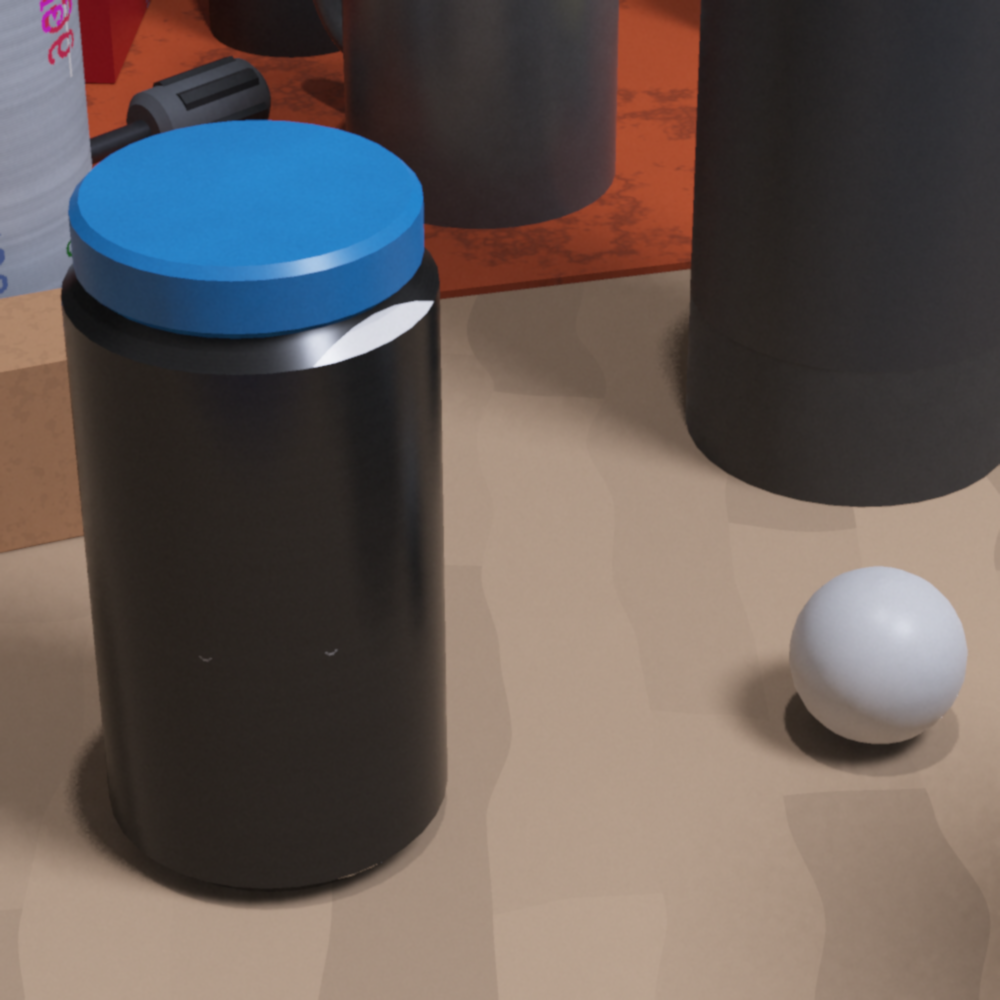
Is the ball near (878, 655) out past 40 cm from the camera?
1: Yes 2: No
1
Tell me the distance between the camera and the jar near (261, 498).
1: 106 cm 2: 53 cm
2
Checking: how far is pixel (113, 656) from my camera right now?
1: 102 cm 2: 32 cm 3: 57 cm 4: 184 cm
3
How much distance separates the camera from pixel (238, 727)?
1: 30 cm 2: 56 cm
2
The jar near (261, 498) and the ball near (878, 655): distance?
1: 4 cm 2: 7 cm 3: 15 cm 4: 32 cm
3
